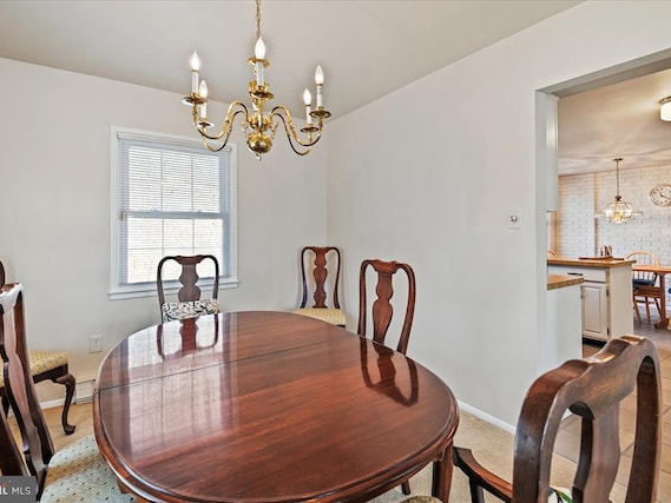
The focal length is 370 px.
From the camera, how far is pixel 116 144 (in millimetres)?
2855

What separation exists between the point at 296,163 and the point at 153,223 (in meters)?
1.50

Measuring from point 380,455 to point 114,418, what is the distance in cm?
74

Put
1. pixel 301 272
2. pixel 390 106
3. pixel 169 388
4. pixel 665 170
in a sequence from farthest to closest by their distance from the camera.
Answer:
pixel 665 170, pixel 301 272, pixel 390 106, pixel 169 388

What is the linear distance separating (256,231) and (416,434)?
286 cm

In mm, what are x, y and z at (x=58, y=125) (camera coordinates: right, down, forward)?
(-2026, -922, 2656)

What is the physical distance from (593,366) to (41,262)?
3.25 meters

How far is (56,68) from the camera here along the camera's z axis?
2.63 metres

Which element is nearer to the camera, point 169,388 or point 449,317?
point 169,388

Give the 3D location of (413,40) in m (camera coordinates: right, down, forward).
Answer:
(0.49, -1.33, 2.31)

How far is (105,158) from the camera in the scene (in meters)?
2.82

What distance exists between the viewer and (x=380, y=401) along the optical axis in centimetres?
113

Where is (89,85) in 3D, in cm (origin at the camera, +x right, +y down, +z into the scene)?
(-187, -126, 276)

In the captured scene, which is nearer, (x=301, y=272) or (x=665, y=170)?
(x=301, y=272)

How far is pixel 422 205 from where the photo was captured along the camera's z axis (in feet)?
9.56

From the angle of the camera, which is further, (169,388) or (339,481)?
(169,388)

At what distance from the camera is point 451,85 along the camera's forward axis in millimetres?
2646

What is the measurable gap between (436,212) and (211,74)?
6.52 feet

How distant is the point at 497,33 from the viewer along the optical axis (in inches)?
88.2

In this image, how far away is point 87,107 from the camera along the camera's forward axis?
276 centimetres

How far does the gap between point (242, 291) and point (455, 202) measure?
6.78 ft

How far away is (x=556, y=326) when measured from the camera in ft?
8.34

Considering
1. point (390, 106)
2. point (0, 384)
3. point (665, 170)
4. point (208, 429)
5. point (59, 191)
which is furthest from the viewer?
point (665, 170)
